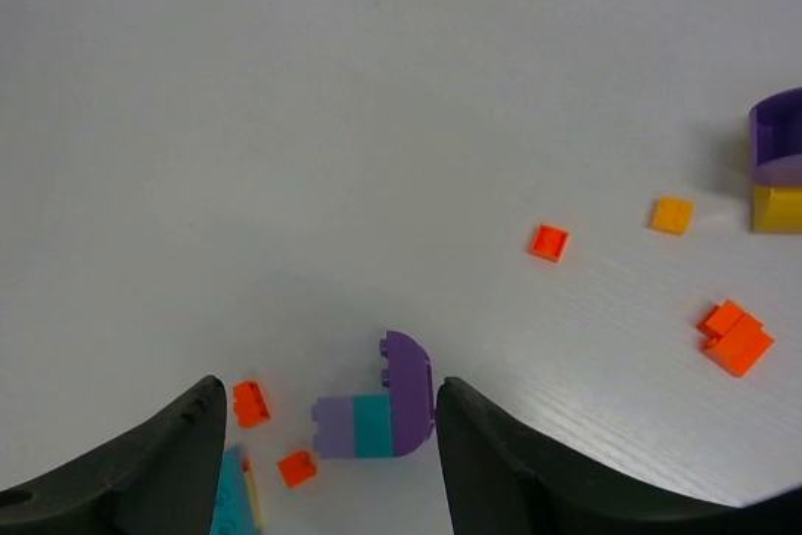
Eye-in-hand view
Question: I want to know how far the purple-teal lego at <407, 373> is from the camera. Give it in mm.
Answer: approximately 289 mm

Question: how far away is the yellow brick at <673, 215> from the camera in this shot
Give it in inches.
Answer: approximately 11.5 in

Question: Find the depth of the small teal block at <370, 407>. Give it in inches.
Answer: approximately 11.4 in

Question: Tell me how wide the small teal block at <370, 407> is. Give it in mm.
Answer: approximately 18 mm

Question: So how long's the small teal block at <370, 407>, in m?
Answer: approximately 0.031 m

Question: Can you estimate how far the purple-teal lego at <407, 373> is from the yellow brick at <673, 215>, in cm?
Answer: approximately 15.8 cm

